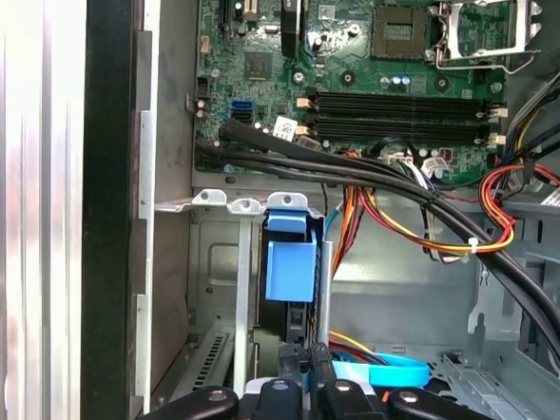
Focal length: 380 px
(1) I need to know if the disk near <290, 271> is closer than 36 cm to the camera. Return a boolean.
Solution: True
(2) Check if the spot at pixel <274, 311> is closer to camera than the spot at pixel <209, 281>. Return a boolean.
Solution: True
(3) does the drive cage near <226, 261> sit further than 56 cm away from the lens
Return a boolean.
Solution: False
(4) Pick the nearer of the spot at pixel <459, 263> and the spot at pixel <321, 236>.
Solution: spot at pixel <321, 236>
(5) What's the range from the camera to the spot at pixel <2, 221>, in centimeters? Digits only.
Solution: 32.9
(6) I want to know how far the drive cage near <226, 261> is from the disk near <290, 271>. Answer in centimeters. Digits only.
Solution: 16.6
